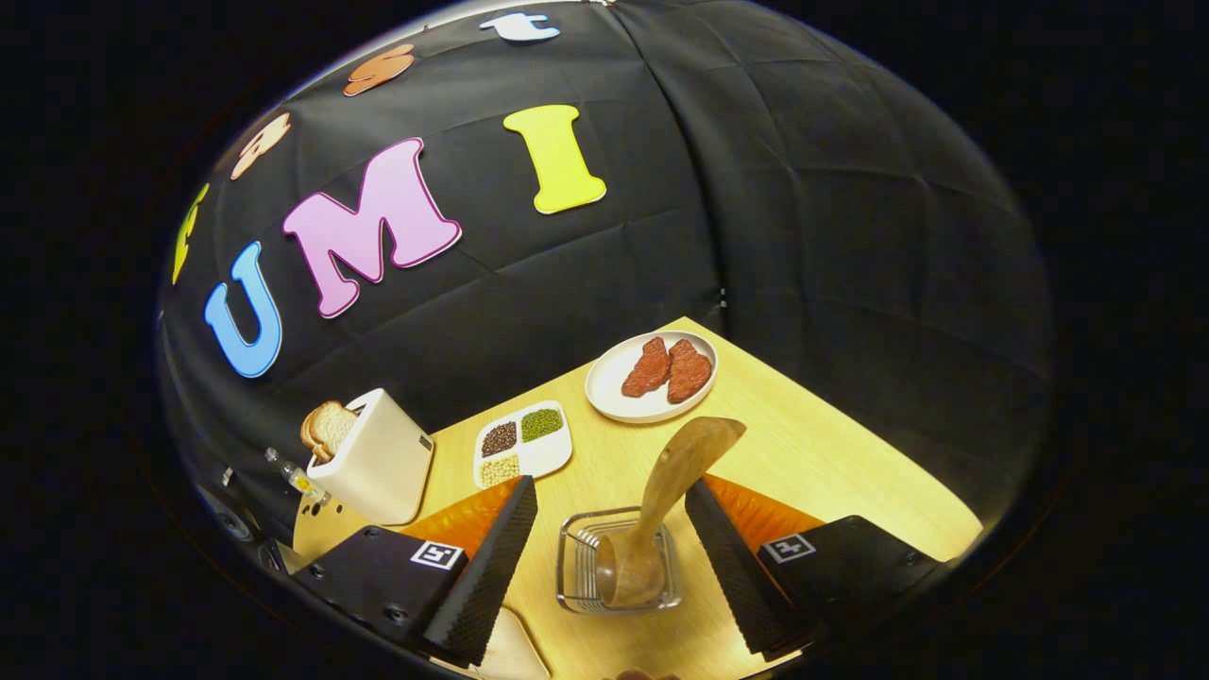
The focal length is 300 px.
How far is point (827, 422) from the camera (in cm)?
26.4
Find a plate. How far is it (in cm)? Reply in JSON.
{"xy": [631, 409], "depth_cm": 40.3}
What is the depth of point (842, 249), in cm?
49.0
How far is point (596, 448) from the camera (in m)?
0.371
